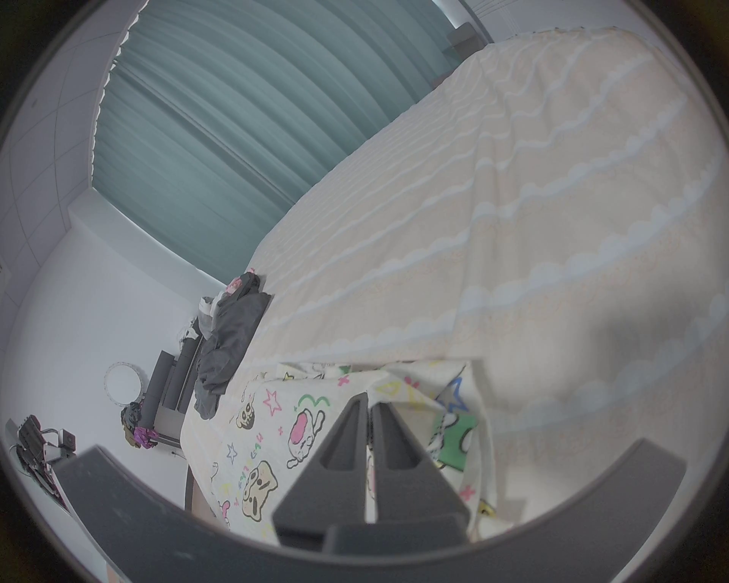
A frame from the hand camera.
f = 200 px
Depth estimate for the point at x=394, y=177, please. 13.6 in.
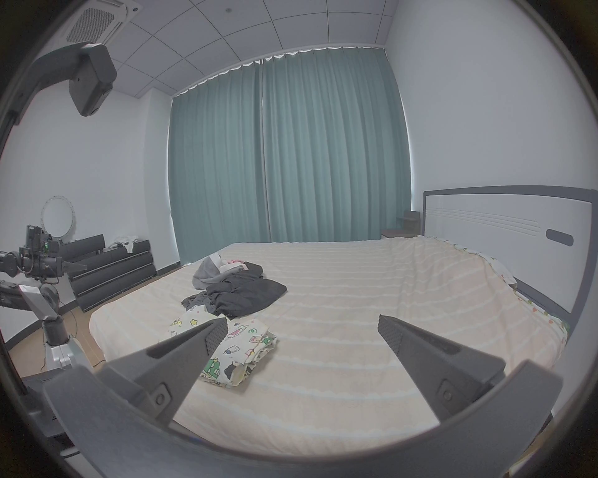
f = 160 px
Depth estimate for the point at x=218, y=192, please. 77.2 in.
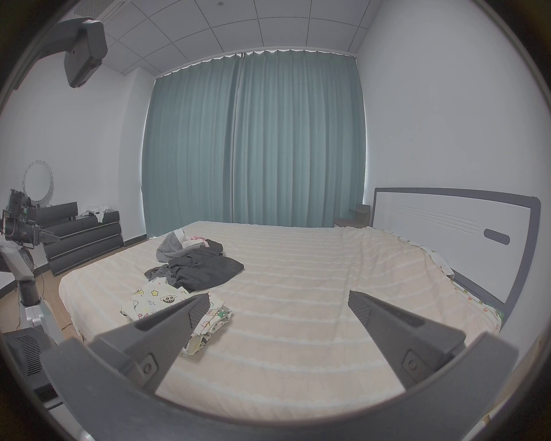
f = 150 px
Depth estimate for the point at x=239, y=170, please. 70.4 in.
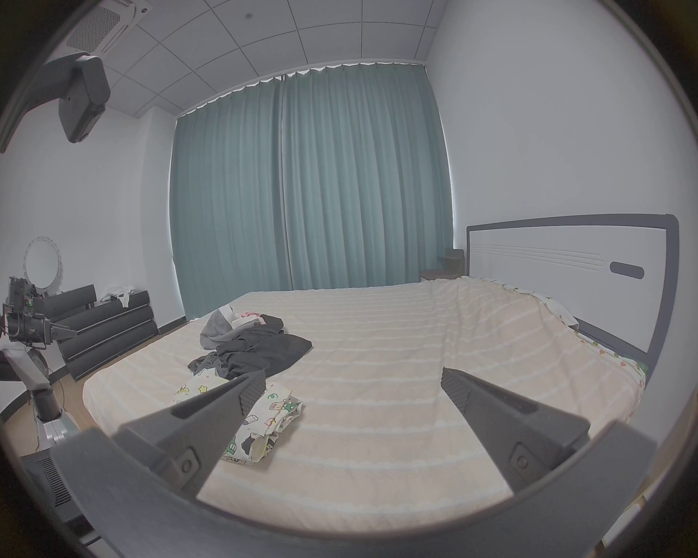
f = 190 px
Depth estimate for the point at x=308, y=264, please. 73.3 in.
